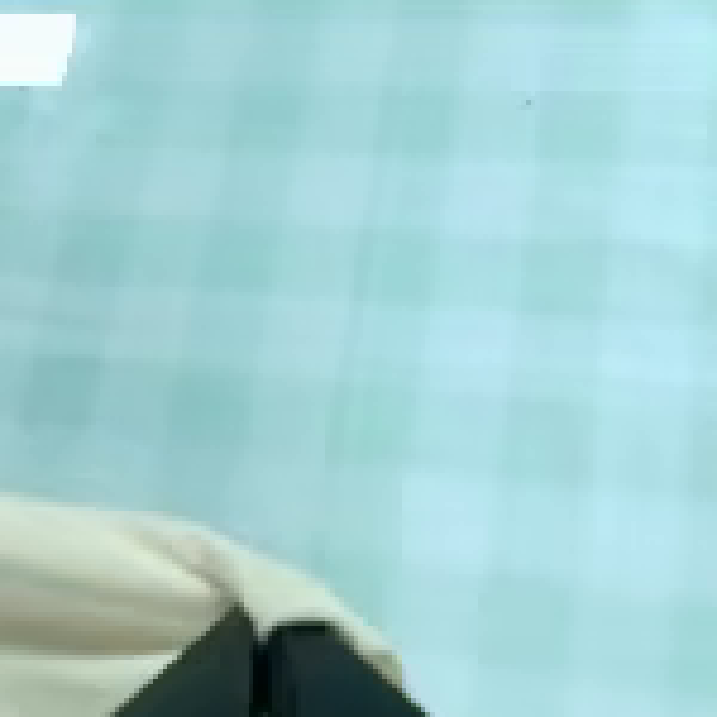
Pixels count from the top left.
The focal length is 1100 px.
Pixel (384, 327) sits 52.5 centimeters from the camera.
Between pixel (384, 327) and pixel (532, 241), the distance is 8.1 centimeters.
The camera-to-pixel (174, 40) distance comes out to 59.1 centimeters.
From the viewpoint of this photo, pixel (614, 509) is 48.1 centimeters away.
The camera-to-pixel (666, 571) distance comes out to 46.9 centimeters.
